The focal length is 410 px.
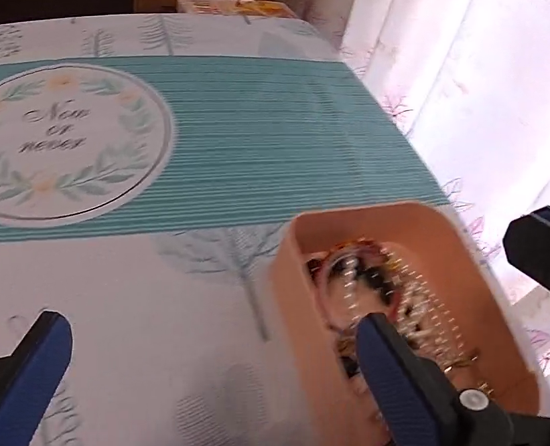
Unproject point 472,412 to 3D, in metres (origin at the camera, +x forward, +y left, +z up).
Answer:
(0.072, -0.042, -0.039)

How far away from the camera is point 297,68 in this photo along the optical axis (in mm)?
441

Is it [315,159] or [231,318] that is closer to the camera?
[231,318]

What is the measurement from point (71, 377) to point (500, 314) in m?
0.26

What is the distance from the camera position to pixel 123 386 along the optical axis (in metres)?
0.20

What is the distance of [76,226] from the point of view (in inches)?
9.70

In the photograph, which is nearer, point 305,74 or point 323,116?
point 323,116

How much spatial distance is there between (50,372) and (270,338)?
0.523 ft

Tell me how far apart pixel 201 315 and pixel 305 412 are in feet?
0.27

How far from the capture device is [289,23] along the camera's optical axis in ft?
1.70

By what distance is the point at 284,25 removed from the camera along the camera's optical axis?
511 mm

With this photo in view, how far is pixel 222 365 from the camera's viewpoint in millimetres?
218

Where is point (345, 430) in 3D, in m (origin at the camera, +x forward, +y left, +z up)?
(0.178, -0.036, -0.100)

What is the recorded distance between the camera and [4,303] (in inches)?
7.86

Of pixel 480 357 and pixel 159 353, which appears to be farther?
pixel 480 357

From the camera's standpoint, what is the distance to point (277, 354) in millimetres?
231

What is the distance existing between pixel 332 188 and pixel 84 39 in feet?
1.03

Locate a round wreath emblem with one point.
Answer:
(55, 150)
